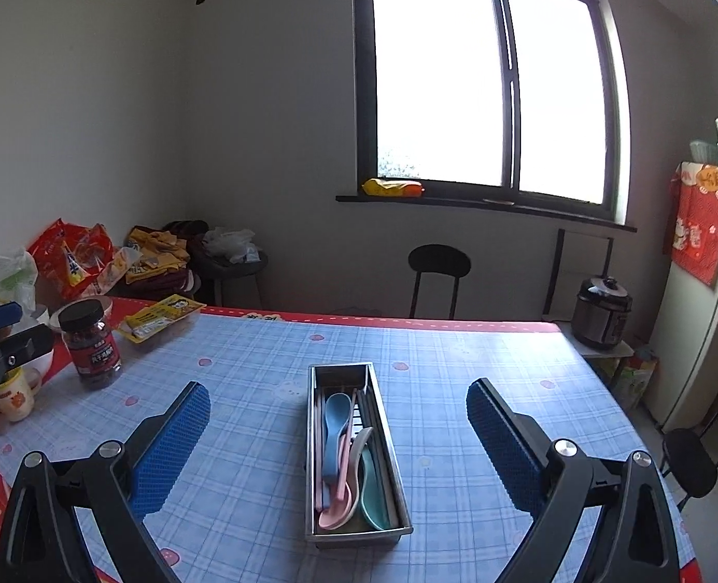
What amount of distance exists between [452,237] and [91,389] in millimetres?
1351

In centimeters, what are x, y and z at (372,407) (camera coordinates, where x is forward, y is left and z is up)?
(42.0, -2.1, -15.9)

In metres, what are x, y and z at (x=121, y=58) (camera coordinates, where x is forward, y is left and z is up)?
(0.707, 0.889, 0.905)

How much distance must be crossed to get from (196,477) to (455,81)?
64.23 inches

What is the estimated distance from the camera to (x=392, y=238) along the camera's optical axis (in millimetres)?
1355

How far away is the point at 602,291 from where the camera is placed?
3.340ft

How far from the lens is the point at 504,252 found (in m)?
1.338

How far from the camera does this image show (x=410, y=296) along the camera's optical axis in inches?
56.41

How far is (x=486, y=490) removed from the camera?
0.299 meters

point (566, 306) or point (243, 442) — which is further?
point (566, 306)

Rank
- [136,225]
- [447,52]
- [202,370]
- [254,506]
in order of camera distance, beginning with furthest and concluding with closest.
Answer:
[447,52]
[136,225]
[202,370]
[254,506]

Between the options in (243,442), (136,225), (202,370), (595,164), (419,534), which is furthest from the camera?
(595,164)

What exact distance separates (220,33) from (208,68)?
0.656ft

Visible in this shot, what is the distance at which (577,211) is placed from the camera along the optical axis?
1.337 m

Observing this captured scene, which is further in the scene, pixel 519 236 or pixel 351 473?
pixel 519 236

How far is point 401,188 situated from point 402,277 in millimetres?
390

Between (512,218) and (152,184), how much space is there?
5.183ft

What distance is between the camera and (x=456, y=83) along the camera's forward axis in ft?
3.930

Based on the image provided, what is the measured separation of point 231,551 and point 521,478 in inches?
12.05

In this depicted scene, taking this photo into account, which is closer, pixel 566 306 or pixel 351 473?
pixel 351 473

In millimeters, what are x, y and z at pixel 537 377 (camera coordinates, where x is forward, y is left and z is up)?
(494, -323, -152)

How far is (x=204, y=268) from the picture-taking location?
1.109m

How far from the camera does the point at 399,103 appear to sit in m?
1.259
